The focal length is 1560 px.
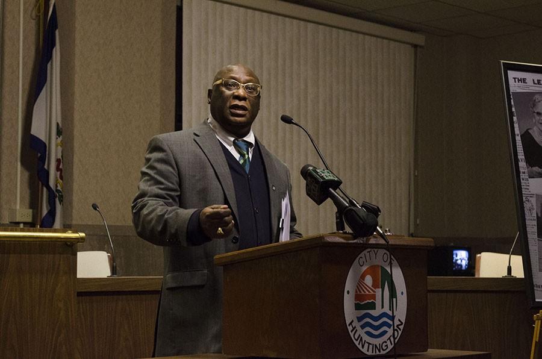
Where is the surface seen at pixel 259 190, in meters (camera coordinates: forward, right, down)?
(4.76, -0.03, 0.03)

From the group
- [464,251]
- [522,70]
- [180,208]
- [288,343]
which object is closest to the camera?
[288,343]

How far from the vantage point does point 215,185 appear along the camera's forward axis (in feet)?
15.0

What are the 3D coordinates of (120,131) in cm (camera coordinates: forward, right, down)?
(1168, -112, -36)

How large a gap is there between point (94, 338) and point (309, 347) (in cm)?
285

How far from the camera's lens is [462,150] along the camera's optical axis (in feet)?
51.7

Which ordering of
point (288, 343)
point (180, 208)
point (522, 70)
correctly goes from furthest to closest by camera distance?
point (522, 70) > point (180, 208) > point (288, 343)

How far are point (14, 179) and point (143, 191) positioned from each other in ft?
20.9

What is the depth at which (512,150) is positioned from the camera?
5.03 m

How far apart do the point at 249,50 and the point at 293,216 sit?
7895 millimetres

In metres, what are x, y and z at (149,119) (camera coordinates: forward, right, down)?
(11.98, -0.93, -0.46)

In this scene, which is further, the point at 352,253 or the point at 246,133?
the point at 246,133

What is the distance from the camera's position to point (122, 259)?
37.7ft

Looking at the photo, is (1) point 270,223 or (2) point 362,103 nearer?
(1) point 270,223

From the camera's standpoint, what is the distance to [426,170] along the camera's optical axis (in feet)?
50.8

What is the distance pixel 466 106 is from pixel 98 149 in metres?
5.41

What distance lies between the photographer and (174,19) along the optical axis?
12384mm

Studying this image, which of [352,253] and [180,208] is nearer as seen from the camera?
[352,253]

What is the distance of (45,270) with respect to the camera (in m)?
4.80

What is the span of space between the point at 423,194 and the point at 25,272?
35.6 feet

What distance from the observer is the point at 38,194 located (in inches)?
425

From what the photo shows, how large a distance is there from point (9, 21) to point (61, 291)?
615cm

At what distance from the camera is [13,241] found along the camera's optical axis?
15.4 ft
